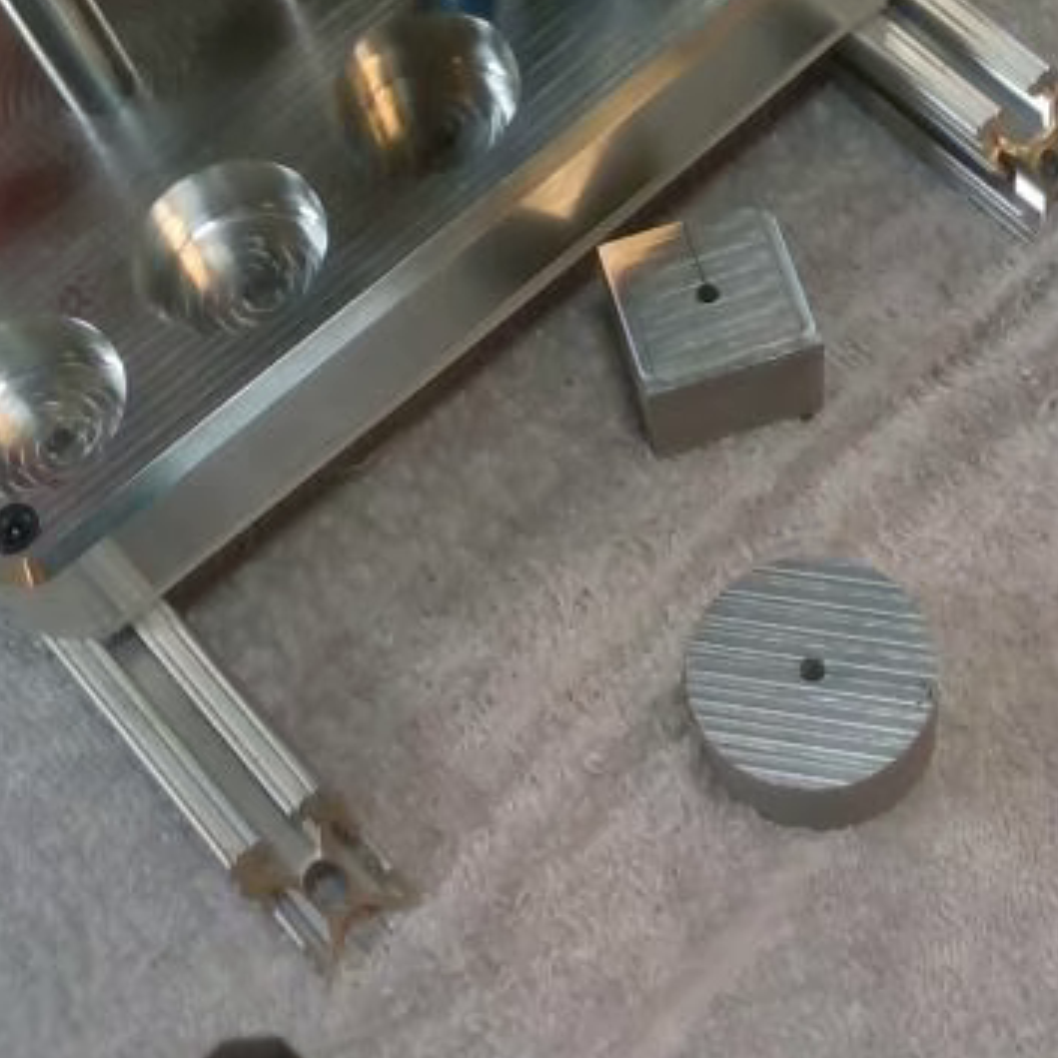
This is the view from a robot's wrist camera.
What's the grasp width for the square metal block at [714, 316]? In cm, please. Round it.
About 4 cm.
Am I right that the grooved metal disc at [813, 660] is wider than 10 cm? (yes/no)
no
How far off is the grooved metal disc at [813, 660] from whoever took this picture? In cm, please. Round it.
Roughly 36 cm from the viewpoint.
